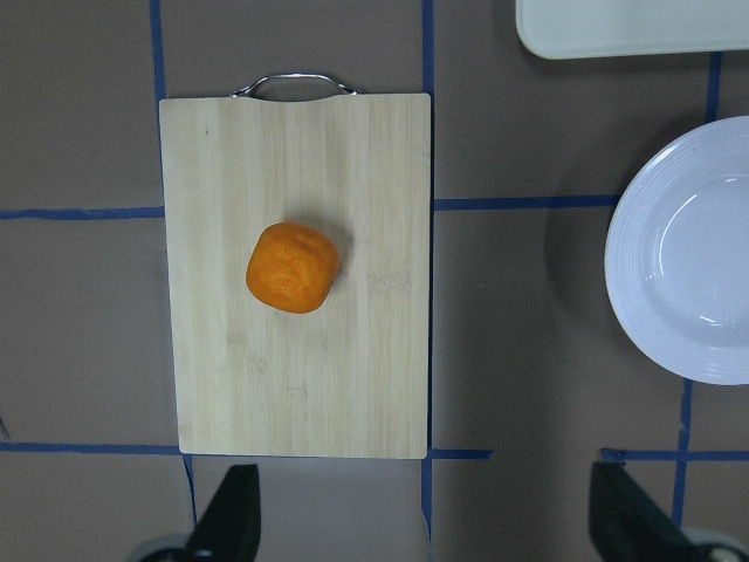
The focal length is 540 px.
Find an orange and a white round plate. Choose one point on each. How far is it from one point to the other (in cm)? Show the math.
Orange: pixel (295, 262), depth ≈ 41.3 cm
White round plate: pixel (677, 242), depth ≈ 48.3 cm
Gap across the image ≈ 32.9 cm
Depth gap = 48.3 - 41.3 = 7.0 cm
Distance = √(gap across the image² + depth gap²) = √(32.9² + 7.0²) = 33.6 cm
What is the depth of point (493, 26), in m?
0.471
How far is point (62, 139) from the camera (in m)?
0.485
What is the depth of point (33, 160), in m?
0.487
